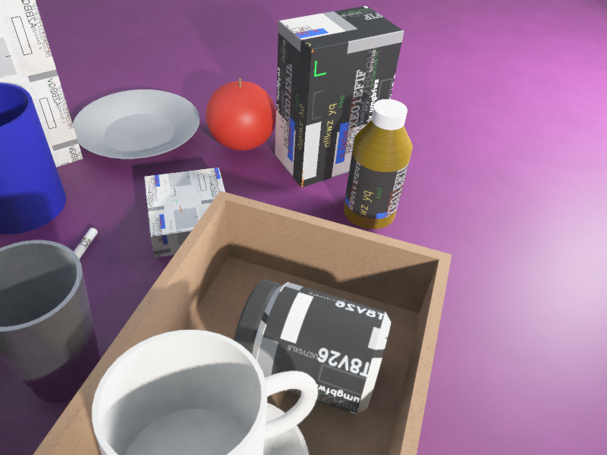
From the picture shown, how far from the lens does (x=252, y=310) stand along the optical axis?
1.179ft

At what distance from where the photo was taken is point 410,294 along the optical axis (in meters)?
0.441

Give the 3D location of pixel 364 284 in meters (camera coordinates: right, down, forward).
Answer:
(0.054, 0.050, 0.452)

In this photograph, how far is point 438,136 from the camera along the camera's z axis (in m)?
0.657

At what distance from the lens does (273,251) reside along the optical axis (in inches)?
18.17

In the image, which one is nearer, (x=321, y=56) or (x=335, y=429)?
(x=335, y=429)

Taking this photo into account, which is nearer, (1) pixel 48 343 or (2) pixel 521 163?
(1) pixel 48 343

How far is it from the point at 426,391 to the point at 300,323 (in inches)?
3.61

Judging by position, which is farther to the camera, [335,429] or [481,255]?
[481,255]

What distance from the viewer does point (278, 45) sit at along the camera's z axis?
1.670 feet

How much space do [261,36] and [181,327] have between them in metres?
0.562

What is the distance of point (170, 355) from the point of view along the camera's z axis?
311 mm

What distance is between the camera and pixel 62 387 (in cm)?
36.4

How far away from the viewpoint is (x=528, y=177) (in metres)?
0.606

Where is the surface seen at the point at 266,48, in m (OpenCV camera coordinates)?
(-0.057, -0.276, 0.798)

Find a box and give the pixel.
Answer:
(330,87)

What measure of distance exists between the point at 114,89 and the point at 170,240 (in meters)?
0.320

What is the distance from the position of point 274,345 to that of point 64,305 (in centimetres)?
13.4
